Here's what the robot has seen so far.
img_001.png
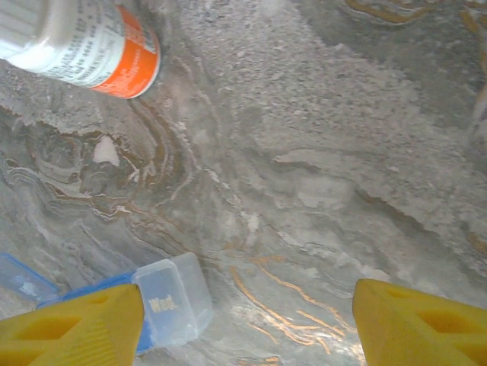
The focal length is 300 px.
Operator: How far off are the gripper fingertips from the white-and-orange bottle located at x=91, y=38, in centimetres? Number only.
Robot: 12.0
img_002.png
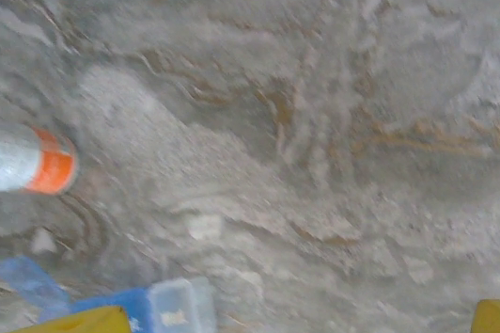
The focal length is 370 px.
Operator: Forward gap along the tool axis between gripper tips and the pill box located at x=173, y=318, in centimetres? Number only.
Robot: 7.9
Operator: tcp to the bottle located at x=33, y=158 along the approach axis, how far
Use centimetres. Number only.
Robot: 14.1
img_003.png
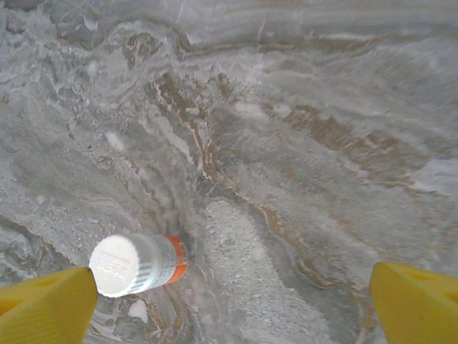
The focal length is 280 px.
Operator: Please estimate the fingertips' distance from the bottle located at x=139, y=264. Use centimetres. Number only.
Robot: 11.4
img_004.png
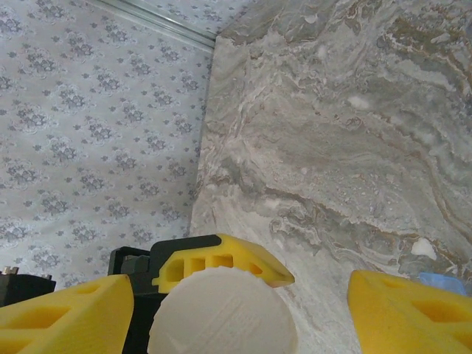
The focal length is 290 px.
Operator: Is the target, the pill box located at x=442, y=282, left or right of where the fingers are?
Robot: right
